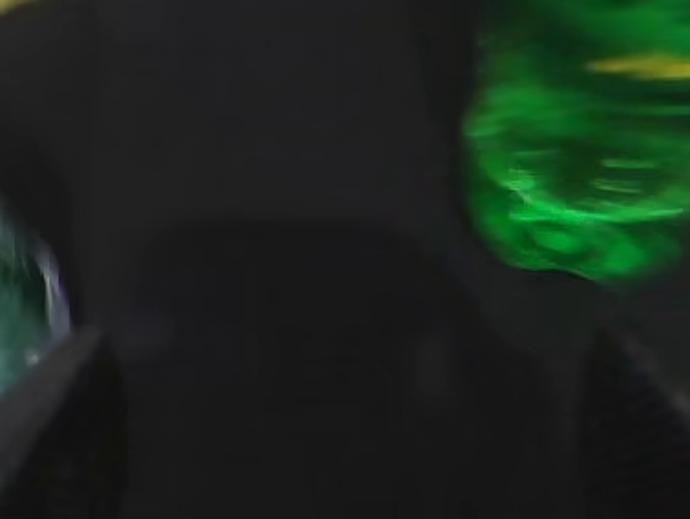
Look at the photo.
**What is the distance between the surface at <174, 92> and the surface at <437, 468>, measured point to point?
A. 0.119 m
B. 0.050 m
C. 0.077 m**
A

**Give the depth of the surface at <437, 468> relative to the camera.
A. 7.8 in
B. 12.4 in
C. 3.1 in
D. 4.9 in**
A

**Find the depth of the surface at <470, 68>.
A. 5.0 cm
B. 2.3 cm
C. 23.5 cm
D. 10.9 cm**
C

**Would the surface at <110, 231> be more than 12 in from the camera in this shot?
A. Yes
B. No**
B

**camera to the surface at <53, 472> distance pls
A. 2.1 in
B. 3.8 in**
B

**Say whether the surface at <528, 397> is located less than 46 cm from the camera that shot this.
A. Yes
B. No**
A

